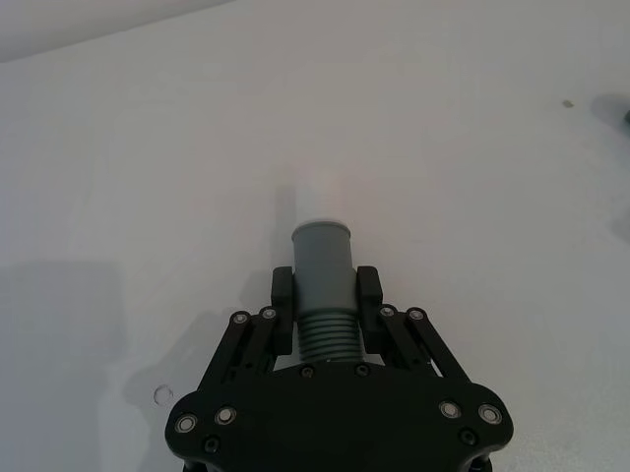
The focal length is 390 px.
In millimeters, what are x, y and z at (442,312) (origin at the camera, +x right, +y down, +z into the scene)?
(57, 33, 173)

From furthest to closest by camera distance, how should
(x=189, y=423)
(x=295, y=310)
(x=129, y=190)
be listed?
(x=129, y=190), (x=295, y=310), (x=189, y=423)

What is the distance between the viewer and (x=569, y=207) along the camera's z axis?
0.648ft

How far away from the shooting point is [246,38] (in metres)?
0.279

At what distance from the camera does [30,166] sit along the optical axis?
0.218 metres

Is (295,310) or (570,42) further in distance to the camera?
(570,42)

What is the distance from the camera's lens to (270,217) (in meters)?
0.203

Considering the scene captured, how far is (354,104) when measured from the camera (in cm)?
24.0

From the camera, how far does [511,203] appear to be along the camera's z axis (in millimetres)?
199

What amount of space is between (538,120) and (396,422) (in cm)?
20.7

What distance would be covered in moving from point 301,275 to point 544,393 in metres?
0.110

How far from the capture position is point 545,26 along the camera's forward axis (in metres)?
0.272

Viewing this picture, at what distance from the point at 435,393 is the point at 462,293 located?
8.1 cm

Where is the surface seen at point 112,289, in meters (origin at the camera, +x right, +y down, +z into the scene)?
(-0.096, 0.025, 0.183)

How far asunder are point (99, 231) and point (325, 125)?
0.453 feet

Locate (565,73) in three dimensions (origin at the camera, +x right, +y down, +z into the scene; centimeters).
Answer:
(16.3, -10.6, 24.8)

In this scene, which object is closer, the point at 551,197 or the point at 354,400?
the point at 354,400

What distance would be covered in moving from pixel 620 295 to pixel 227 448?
0.183 metres

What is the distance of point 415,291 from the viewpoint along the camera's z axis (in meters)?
0.177

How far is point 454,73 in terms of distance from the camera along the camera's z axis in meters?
0.250

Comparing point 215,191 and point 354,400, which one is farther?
point 215,191

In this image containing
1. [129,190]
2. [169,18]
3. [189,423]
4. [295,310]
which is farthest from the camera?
[169,18]
